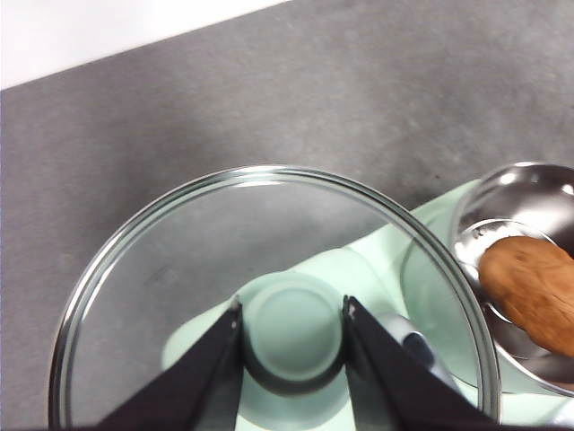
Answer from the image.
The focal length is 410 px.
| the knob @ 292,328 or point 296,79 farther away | point 296,79 |
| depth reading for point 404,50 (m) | 0.50 |
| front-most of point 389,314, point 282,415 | point 282,415 |
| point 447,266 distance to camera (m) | 0.16 |
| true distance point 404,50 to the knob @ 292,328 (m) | 0.48 |
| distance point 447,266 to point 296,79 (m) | 0.36 |
